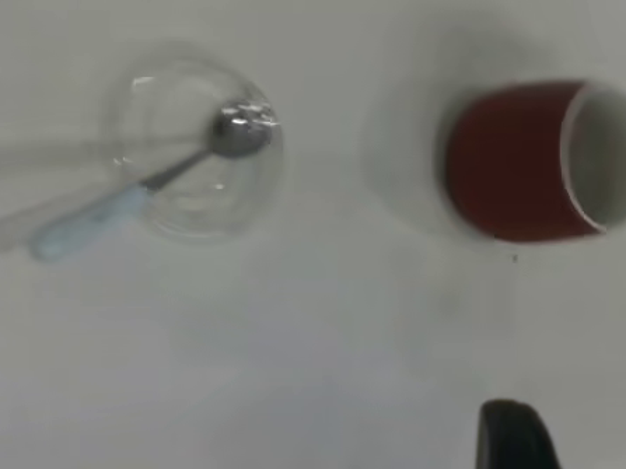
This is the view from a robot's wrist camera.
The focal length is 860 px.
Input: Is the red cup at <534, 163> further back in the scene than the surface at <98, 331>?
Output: Yes.
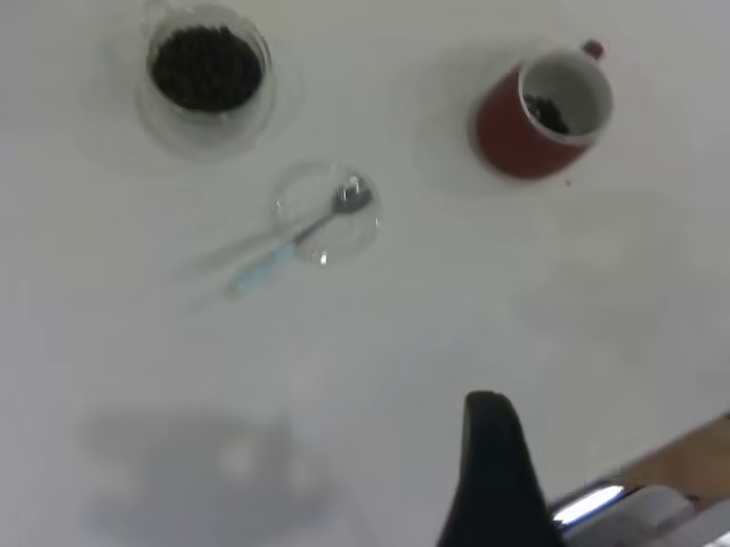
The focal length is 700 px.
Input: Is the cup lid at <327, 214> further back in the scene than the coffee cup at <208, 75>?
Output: Yes.
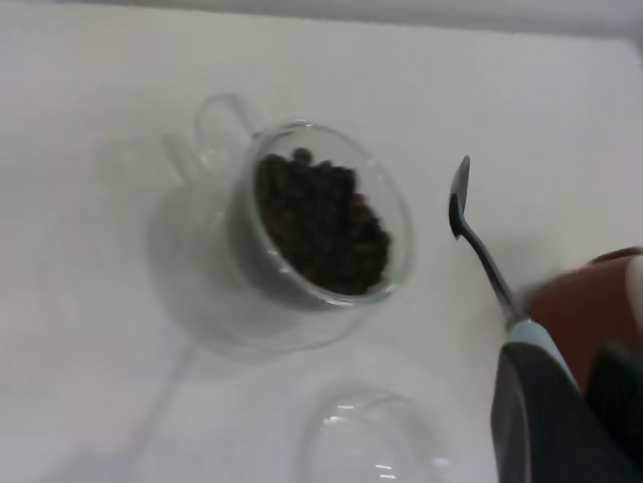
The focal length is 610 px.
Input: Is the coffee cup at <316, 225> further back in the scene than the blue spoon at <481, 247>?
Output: No.
